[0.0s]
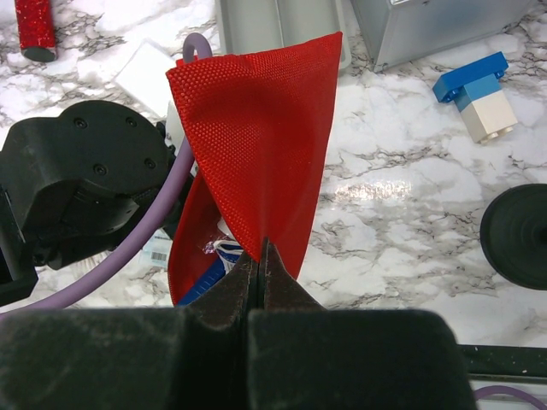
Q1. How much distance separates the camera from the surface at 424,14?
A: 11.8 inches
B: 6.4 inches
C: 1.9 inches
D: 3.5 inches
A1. A

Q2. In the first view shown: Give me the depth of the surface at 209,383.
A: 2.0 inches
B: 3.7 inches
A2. A

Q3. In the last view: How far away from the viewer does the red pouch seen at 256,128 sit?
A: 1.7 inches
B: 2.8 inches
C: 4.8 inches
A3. C

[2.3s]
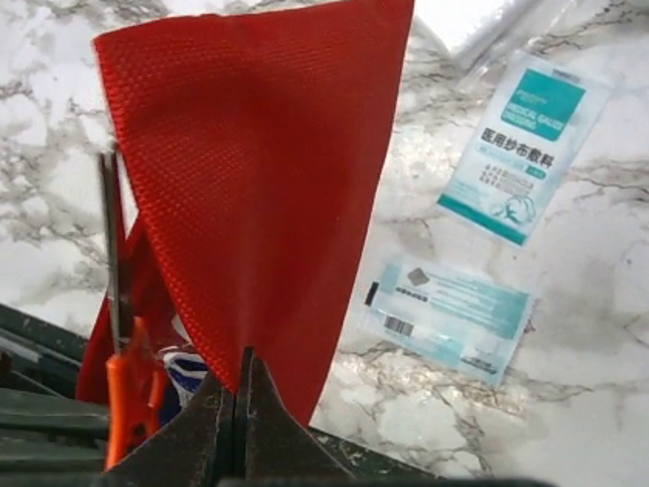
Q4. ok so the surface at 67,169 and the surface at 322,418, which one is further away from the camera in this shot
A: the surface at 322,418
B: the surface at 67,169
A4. B

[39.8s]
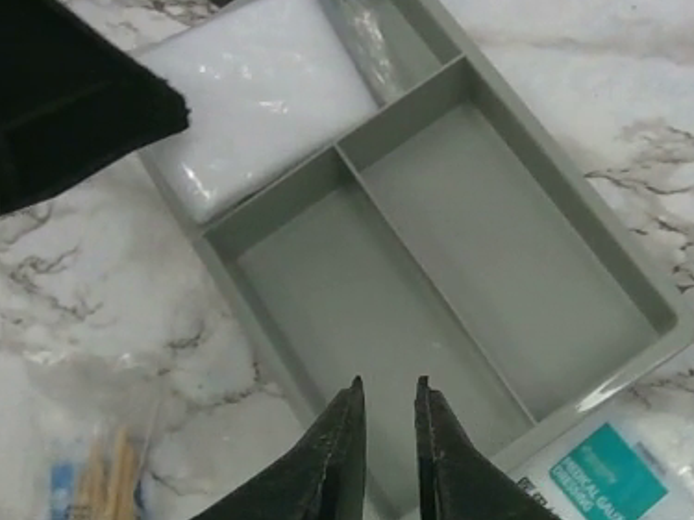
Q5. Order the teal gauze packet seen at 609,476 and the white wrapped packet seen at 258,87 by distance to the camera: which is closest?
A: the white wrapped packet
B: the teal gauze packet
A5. B

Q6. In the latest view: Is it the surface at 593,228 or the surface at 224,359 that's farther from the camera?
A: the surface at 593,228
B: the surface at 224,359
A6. B

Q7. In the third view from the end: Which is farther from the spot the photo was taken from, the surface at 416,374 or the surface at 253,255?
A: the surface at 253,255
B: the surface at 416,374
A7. A

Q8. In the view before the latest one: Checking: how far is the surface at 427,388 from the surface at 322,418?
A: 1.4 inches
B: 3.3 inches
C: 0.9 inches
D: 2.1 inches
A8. B

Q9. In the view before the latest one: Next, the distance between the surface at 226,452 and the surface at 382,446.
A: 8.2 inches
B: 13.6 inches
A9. B

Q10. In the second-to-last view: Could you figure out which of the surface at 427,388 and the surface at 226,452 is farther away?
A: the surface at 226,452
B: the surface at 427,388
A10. B

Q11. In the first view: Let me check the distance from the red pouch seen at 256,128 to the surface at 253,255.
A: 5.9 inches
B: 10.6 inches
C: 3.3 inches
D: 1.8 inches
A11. D

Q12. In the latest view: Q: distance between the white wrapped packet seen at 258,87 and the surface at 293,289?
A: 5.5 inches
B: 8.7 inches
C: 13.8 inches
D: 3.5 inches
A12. D

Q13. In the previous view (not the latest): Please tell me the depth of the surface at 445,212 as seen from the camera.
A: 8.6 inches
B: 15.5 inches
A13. B

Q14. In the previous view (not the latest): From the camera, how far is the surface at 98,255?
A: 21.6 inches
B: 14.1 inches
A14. A

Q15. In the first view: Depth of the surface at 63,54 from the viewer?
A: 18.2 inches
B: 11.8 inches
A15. A

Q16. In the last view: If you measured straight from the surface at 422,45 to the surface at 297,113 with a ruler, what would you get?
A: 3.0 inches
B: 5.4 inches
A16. A

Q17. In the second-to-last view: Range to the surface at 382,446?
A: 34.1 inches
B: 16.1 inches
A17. B

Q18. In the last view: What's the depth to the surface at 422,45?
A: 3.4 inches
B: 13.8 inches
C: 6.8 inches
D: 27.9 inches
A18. B

